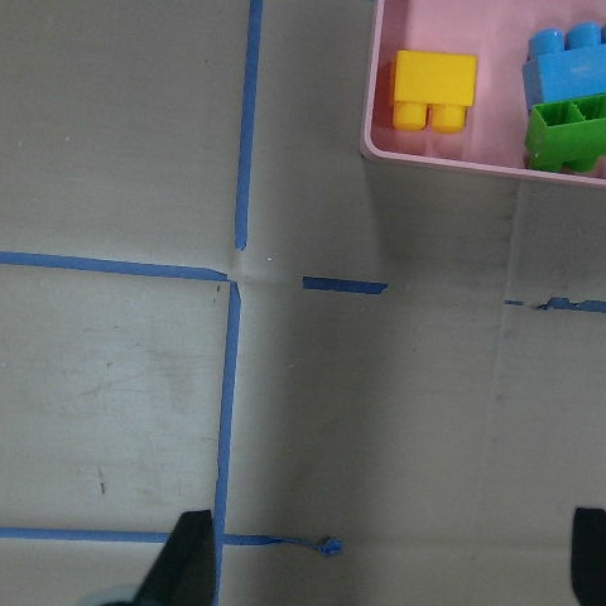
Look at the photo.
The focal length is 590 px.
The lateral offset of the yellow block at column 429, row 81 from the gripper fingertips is 47 millimetres to the right.
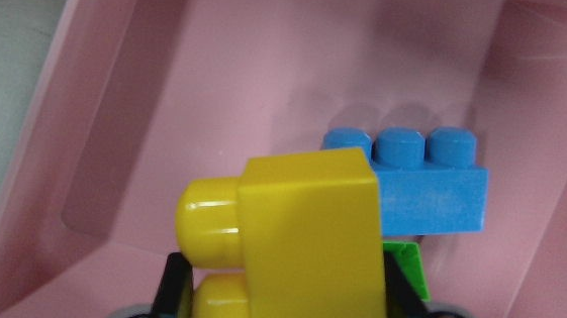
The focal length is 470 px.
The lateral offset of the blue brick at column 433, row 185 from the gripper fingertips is 91 millimetres to the right.
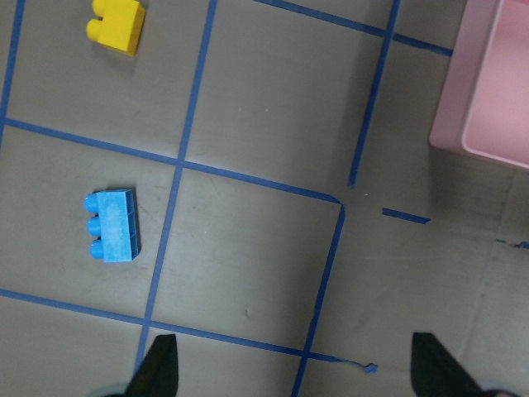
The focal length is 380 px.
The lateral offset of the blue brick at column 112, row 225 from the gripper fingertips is 218 millimetres to the left.
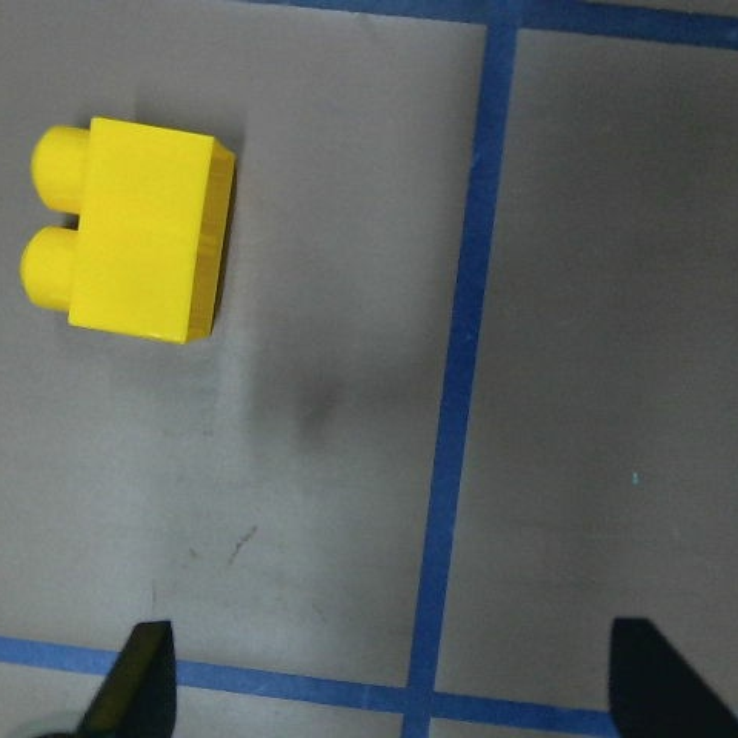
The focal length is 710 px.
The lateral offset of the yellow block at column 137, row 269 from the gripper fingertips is 74 millimetres to the left.
